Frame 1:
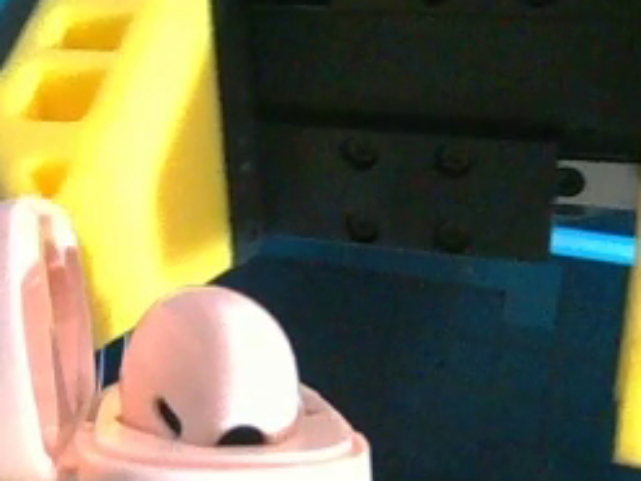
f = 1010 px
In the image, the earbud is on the left.
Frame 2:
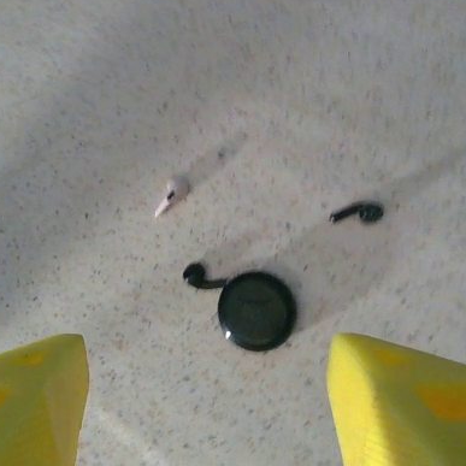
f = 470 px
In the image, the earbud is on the right.
